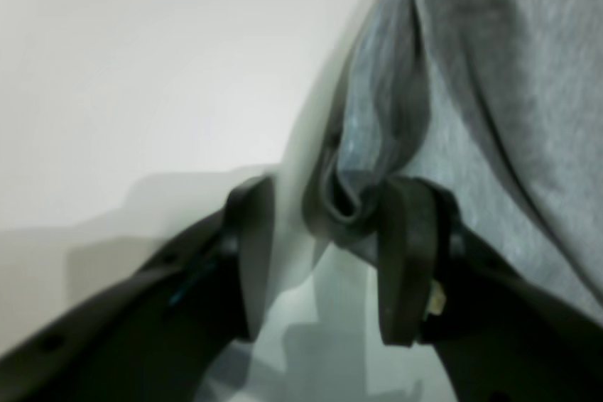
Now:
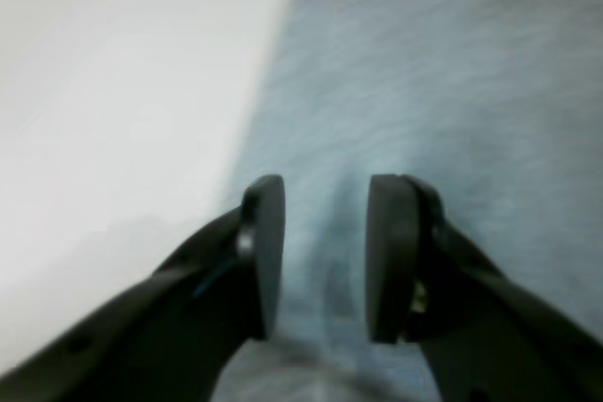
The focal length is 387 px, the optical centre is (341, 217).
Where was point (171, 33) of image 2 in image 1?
out of view
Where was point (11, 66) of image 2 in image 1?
out of view
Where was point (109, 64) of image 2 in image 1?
out of view
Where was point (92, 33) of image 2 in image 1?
out of view
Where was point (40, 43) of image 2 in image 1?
out of view
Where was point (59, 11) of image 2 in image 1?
out of view
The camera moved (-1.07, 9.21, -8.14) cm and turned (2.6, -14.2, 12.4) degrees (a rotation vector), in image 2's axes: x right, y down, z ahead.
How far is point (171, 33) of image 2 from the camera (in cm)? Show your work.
Match in image 1: out of view, so can't triangulate
Depth by eye ≈ 19.1 cm
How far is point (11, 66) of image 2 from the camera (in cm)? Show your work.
Match in image 1: out of view, so can't triangulate
Depth by eye ≈ 17.4 cm
